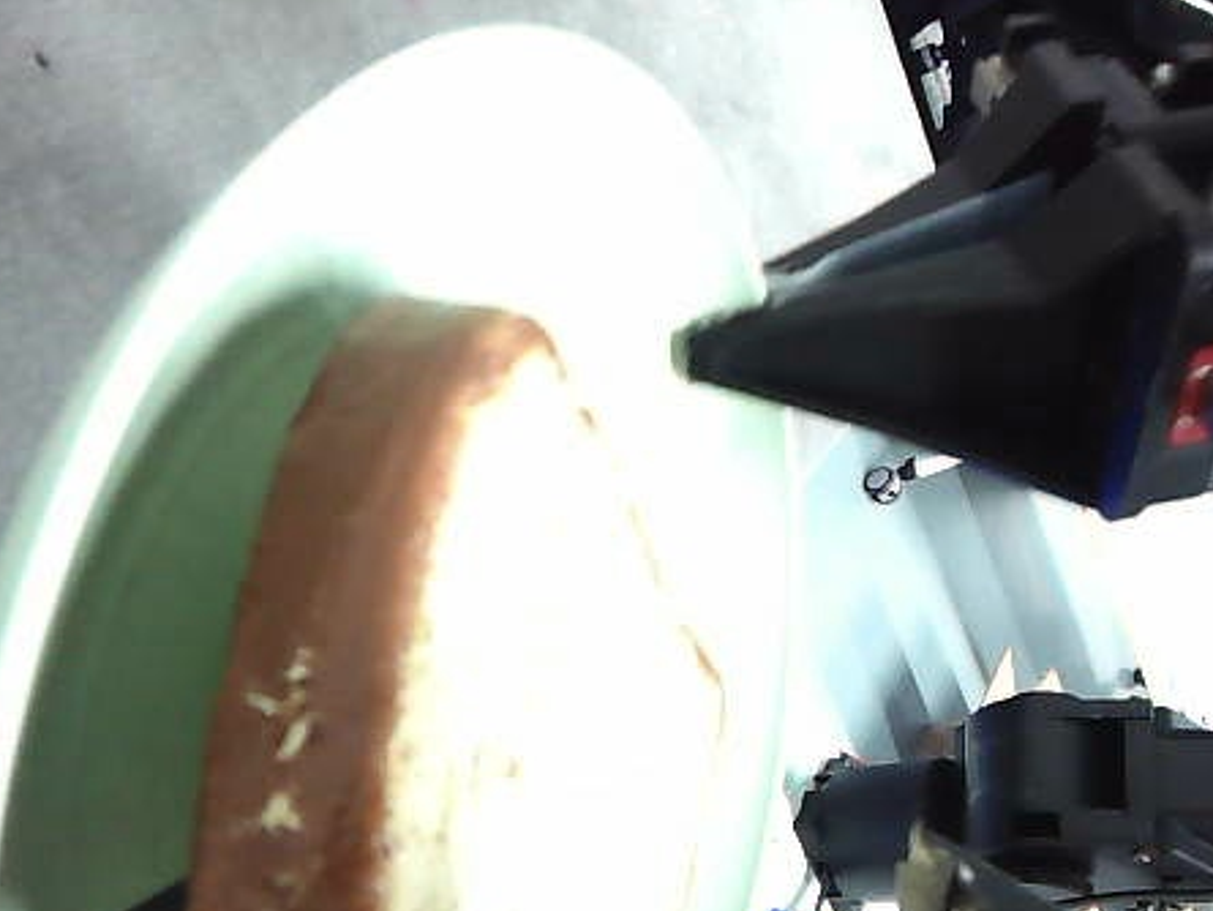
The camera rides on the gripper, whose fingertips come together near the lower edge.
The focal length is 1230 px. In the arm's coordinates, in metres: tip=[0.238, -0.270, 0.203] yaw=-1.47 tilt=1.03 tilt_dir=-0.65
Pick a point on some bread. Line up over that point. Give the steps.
Bread: at (459, 789)
Spot straight below the gripper: (583, 876)
Error right in the picture: about -0.027 m
Error up in the picture: about 0.005 m
Picture right, in the arm's axes = (cos(yaw), sin(yaw)) = (cos(-1.47), sin(-1.47)) = (0.101, -0.995)
Picture up, in the arm's axes = (-sin(yaw), cos(yaw)) = (0.995, 0.101)
Move = error right * picture right + error up * picture up = -0.027 * (0.101, -0.995) + 0.005 * (0.995, 0.101) = (0.002, 0.027) m
Goal = tip + move = (0.238, -0.270) + (0.002, 0.027) = (0.240, -0.243) m
Distance to move = sqrt(0.002^2 + 0.027^2) = 0.027 m
Lined up before moving (within 0.02 m)? 0.027 >= 0.02, so no
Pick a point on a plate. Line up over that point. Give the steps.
Plate: at (104, 653)
Spot straight below the gripper: (583, 876)
Error right in the picture: about -0.054 m
Error up in the picture: about 0.013 m
Picture right, in the arm's axes = (cos(yaw), sin(yaw)) = (cos(-1.47), sin(-1.47)) = (0.101, -0.995)
Picture up, in the arm's axes = (-sin(yaw), cos(yaw)) = (0.995, 0.101)
Move = error right * picture right + error up * picture up = -0.054 * (0.101, -0.995) + 0.013 * (0.995, 0.101) = (0.007, 0.055) m
Goal = tip + move = (0.238, -0.270) + (0.007, 0.055) = (0.245, -0.215) m
Distance to move = sqrt(0.007^2 + 0.055^2) = 0.055 m
Lined up before moving (within 0.02 m)? 0.055 >= 0.02, so no
